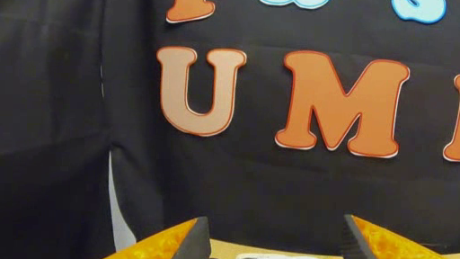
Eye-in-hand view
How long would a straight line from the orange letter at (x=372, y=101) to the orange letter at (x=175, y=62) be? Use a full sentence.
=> The distance separating the orange letter at (x=372, y=101) and the orange letter at (x=175, y=62) is roughly 63.6cm.
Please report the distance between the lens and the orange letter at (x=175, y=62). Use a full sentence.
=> In camera coordinates, the orange letter at (x=175, y=62) has a depth of 91.0cm.
